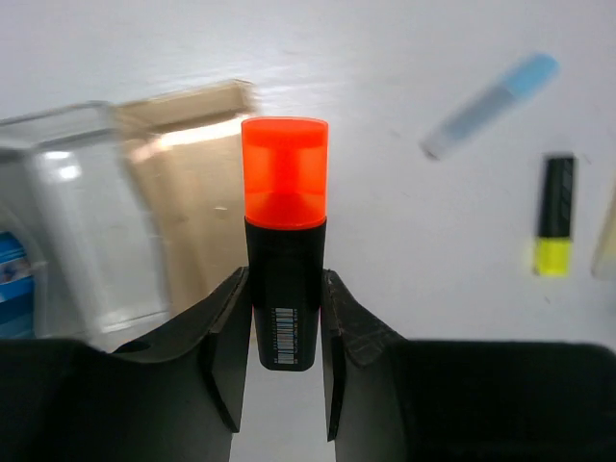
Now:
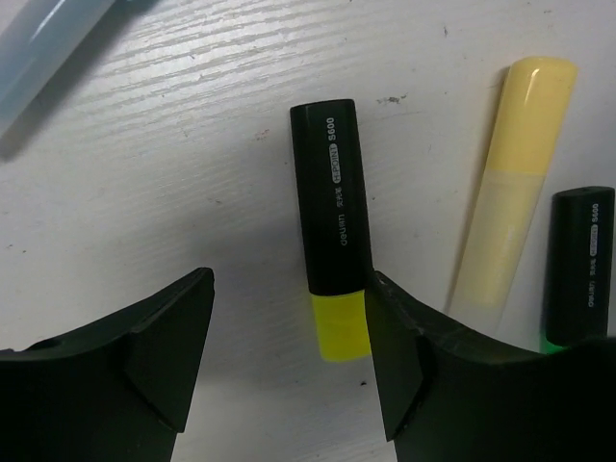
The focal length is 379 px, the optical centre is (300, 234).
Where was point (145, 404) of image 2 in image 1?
on the gripper
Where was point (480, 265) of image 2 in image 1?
[611, 229]
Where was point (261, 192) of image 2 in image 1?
[517, 183]
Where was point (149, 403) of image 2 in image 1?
on the gripper
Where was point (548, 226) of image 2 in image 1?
out of view
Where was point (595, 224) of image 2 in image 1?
out of view
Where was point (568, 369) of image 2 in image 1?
on the gripper
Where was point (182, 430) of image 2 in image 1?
on the gripper
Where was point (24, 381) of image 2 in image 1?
on the gripper
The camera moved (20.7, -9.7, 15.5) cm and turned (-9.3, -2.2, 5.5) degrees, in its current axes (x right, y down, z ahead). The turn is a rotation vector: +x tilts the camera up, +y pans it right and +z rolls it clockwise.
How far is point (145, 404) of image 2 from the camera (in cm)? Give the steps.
Same point in image 1: it moves with the camera, so can't triangulate
Depth by eye ≈ 8.8 cm
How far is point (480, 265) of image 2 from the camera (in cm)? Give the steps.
Same point in image 1: (611, 229)
Lens distortion: small
With the camera's turn undone = (611, 229) rotated by (9.3, 2.2, -5.5) degrees = (639, 133)
Shift in x = 639 - 480 = 159 px
Pixels from centre = 639 - 300 = 339 px
Depth = (focal length · move right - pixels from centre · move ahead) / shift = (379 · 20.7 - 339 · 15.5) / 159 = (7845.3 - 5254.5) / 159 = 2590.8 / 159 = 16.3 cm
